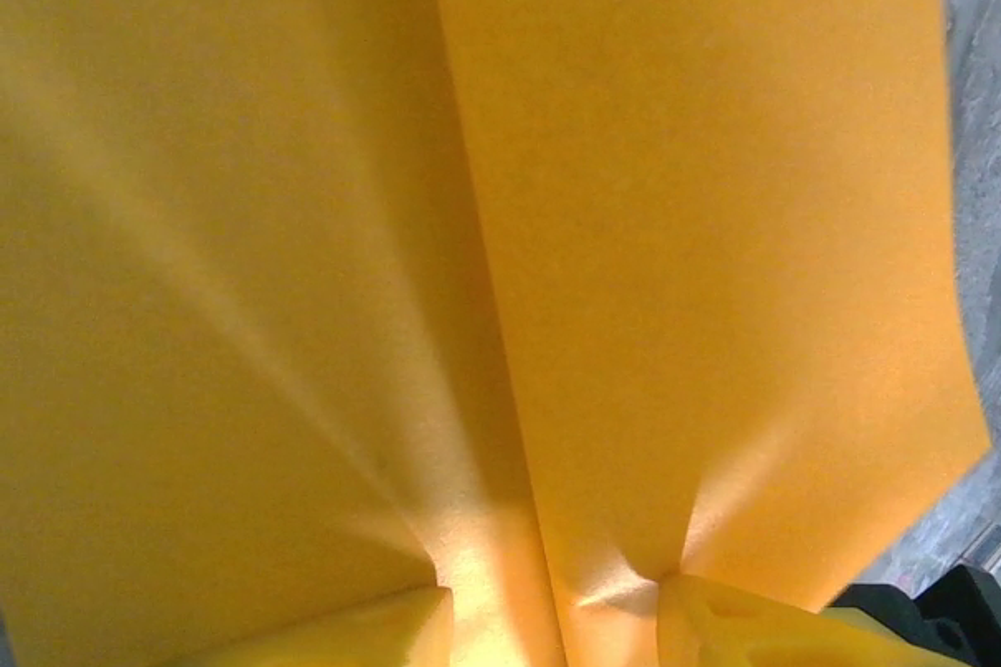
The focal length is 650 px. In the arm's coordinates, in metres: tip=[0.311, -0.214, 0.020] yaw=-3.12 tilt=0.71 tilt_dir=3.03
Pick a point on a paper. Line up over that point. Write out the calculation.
Paper: at (662, 268)
Going straight down, the gripper lands at: (520, 587)
Offset right in the image ≈ 0.023 m
Offset up in the image ≈ 0.046 m
Image right, in the arm's axes = (cos(yaw), sin(yaw)) = (cos(-3.12), sin(-3.12)) = (-1.000, -0.022)
Image up, in the arm's axes = (-sin(yaw), cos(yaw)) = (0.022, -1.000)
Move = offset right * image right + offset up * image up = 0.023 * (-1.000, -0.022) + 0.046 * (0.022, -1.000) = (-0.022, -0.047) m
New position = tip + move = (0.311, -0.214) + (-0.022, -0.047) = (0.289, -0.261) m
Distance to move = sqrt((-0.022)^2 + (-0.047)^2) = 0.052 m
Already lined up (within 0.02 m)? 0.052 >= 0.02, so no
